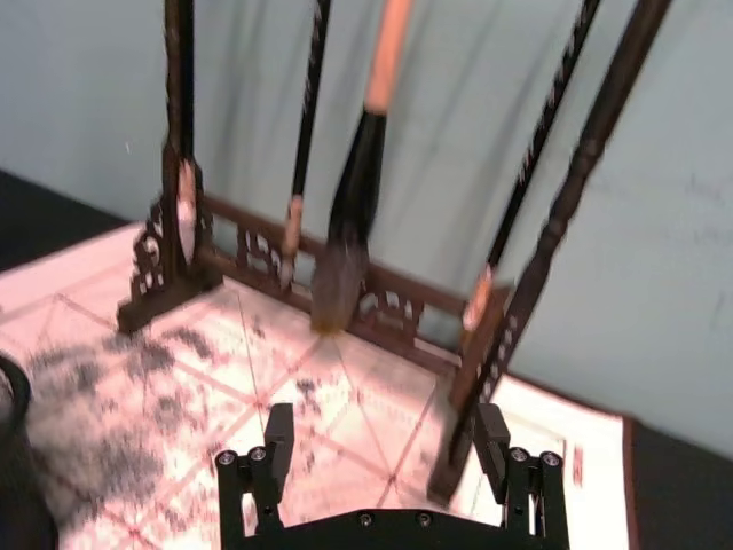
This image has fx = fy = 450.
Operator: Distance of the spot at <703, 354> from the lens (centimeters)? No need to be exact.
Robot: I'd estimate 33 cm.
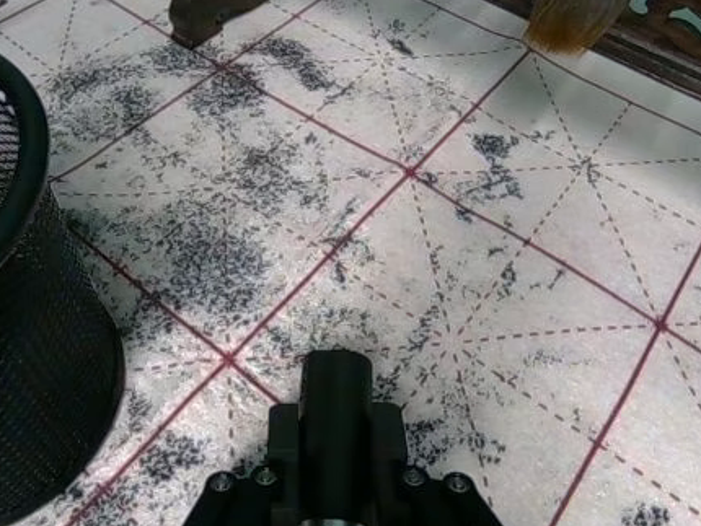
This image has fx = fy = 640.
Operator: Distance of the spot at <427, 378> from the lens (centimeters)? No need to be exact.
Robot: I'd estimate 20 cm.
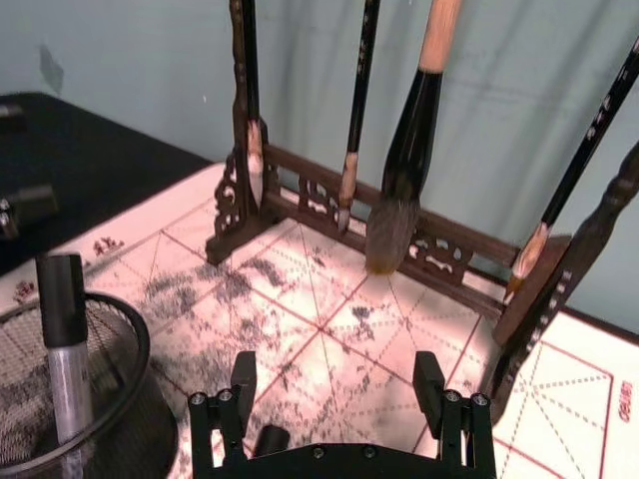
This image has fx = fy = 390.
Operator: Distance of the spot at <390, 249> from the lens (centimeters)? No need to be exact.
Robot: I'd estimate 25 cm.
